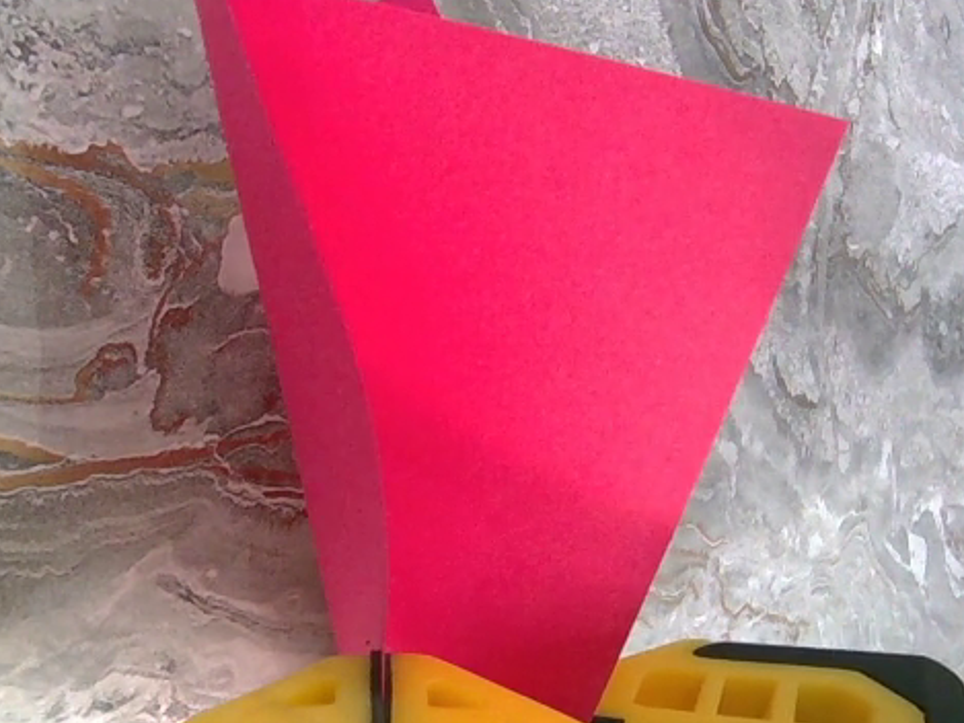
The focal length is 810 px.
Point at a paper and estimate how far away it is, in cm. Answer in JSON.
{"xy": [525, 245], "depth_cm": 10.4}
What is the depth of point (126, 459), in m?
0.12
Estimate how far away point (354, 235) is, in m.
0.10
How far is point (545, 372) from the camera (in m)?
0.11
